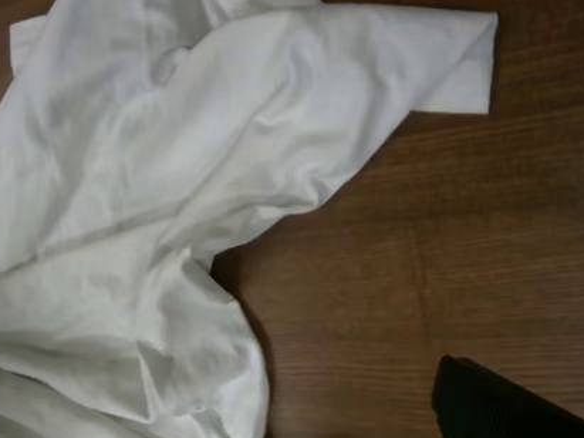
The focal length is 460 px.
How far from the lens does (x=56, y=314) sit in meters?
0.287

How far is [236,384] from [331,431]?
0.058 meters

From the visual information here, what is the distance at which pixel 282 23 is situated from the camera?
0.728ft

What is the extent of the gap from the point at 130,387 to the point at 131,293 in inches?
2.32

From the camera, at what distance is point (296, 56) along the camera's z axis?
0.223 metres

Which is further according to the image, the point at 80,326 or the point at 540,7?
the point at 80,326

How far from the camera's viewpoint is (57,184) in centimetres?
27.0

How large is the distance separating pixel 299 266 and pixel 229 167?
6.5 centimetres

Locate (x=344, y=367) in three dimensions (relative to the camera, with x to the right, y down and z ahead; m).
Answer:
(0.027, 0.079, 0.255)

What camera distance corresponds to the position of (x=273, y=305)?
25.8 cm

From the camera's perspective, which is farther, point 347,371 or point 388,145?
point 347,371

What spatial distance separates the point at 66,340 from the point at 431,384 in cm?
22.3

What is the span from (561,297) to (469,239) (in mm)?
46

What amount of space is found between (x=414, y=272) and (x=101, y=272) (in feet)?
0.592

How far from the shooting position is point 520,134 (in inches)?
8.66

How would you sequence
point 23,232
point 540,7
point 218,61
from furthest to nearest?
point 23,232 > point 218,61 > point 540,7

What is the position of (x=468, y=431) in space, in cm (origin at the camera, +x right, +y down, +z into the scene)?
(3.2, 3.9, 9.1)

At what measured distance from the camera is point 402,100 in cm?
22.2

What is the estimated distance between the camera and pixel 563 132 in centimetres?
21.6

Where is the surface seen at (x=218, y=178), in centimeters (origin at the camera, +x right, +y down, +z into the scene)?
(-4.1, -2.2, 24.8)

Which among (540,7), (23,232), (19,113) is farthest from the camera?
(23,232)

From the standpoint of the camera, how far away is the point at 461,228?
0.231 meters

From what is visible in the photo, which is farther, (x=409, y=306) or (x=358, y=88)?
(x=409, y=306)
